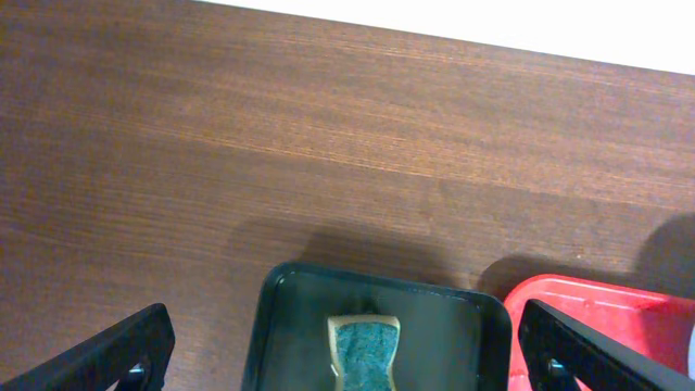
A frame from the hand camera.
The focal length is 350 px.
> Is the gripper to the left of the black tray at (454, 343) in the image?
yes
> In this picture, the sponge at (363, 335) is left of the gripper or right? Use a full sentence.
The sponge at (363, 335) lies to the gripper's right.
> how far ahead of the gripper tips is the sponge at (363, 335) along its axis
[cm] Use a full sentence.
To be level with the sponge at (363, 335), the gripper must still advance 12.4 cm.
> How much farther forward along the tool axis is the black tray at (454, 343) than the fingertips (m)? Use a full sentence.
In the gripper's forward direction, the gap from the tips to the black tray at (454, 343) measures 0.138 m.
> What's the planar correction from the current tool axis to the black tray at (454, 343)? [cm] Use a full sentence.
The in-plane displacement from the gripper axis to the black tray at (454, 343) amounts to 8.9 cm right and 16.6 cm down.
